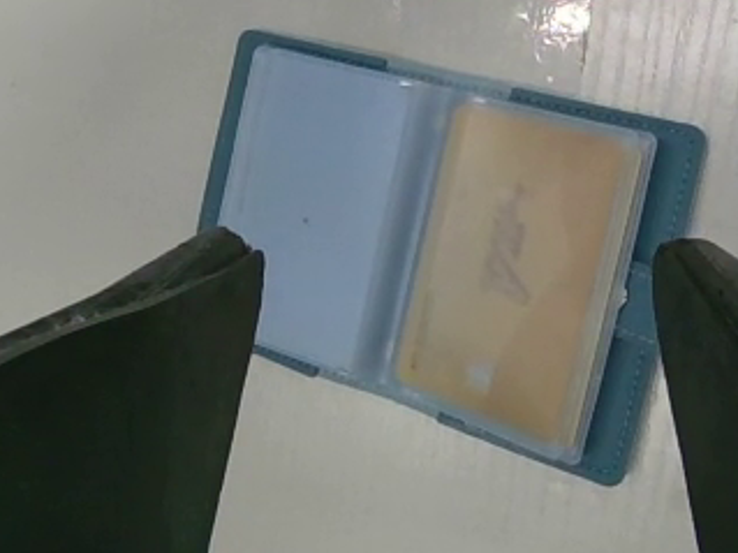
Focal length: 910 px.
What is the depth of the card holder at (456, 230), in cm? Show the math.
Physical span: about 10.1 cm
Edges: (402, 401), (475, 80)
Span in the image = sqrt((475 - 402)^2 + (401 - 80)^2) = 329 px
Distance from the camera = focal length * physical span / span in the image = 910 * 10.1 / 329 = 27.9 cm
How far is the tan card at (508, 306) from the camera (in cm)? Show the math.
Physical span: about 8.9 cm
Edges: (481, 416), (554, 121)
Span in the image = sqrt((554 - 481)^2 + (416 - 121)^2) = 304 px
Distance from the camera = focal length * physical span / span in the image = 910 * 8.9 / 304 = 26.6 cm
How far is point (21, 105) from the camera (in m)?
0.34
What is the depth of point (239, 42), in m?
0.31
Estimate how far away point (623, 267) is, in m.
0.25
